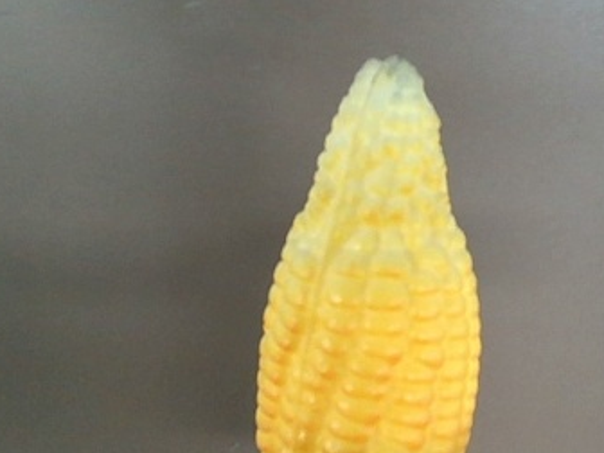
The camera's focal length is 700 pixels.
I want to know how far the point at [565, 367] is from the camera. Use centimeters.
30.0 centimetres
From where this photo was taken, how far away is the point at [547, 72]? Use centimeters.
25.9 centimetres
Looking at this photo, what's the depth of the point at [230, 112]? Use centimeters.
29.2 centimetres
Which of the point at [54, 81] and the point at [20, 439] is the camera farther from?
the point at [20, 439]
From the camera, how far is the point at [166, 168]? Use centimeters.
30.7 centimetres
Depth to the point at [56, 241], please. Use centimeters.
33.0 centimetres
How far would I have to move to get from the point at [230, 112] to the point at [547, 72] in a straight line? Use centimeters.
12.8 centimetres
